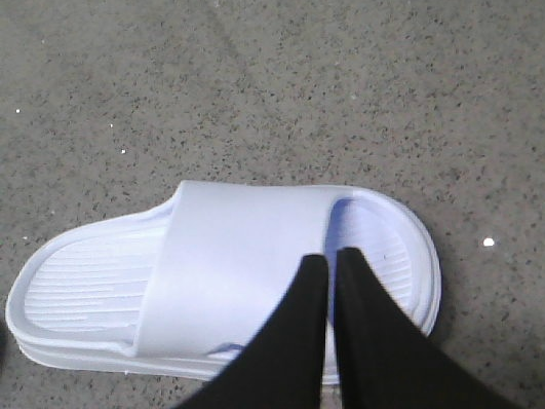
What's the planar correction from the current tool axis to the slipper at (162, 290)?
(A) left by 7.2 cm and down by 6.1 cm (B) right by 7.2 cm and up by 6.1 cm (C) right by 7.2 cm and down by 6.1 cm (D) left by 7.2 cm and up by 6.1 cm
A
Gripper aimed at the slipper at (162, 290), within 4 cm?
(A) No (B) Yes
A
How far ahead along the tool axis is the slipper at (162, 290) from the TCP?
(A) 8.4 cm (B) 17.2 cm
A
